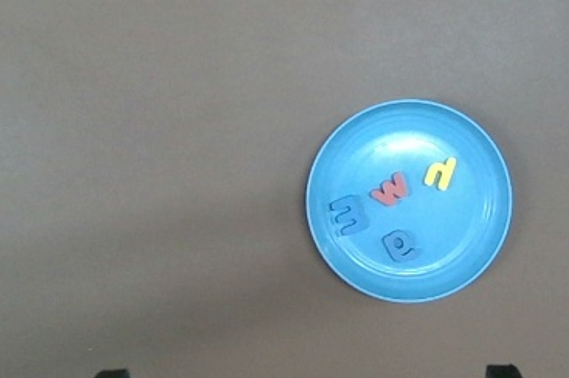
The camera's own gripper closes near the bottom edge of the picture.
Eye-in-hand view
the blue plate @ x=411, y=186 separation from fingertips = 0.44 metres
